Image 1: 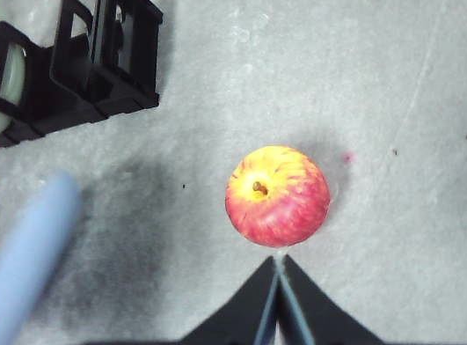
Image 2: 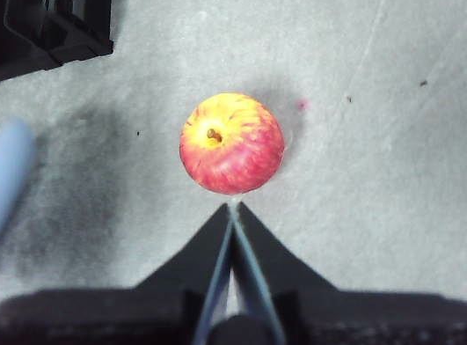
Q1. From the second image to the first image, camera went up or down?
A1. up

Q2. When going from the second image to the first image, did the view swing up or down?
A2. up

